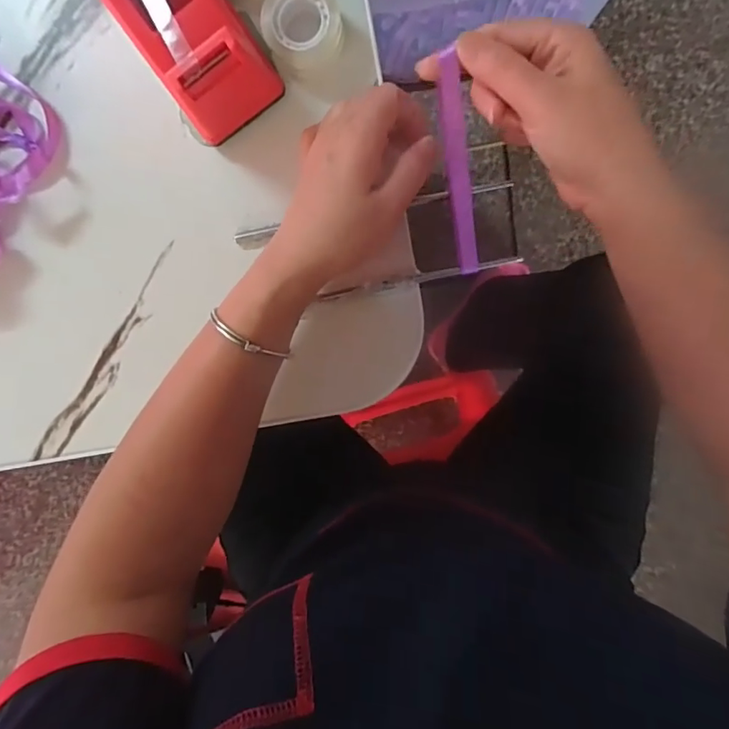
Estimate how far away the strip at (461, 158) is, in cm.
30.0
